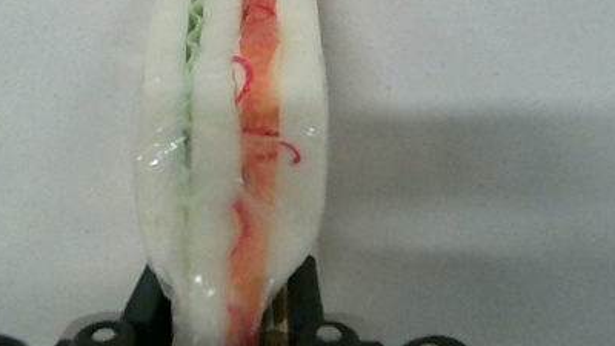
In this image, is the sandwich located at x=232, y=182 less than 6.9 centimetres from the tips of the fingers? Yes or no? yes
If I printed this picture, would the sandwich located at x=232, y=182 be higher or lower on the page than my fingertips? higher
